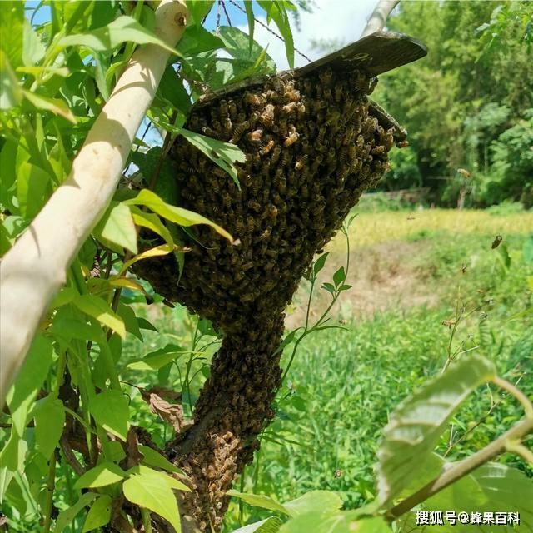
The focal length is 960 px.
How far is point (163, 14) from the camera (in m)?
0.601
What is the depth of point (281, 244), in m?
0.763
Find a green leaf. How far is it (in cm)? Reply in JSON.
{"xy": [424, 423], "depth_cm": 47.9}
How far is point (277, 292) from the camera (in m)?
0.802
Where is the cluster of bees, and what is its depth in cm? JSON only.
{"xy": [271, 243], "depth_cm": 75.7}
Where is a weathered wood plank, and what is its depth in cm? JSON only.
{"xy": [372, 55], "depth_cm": 70.0}
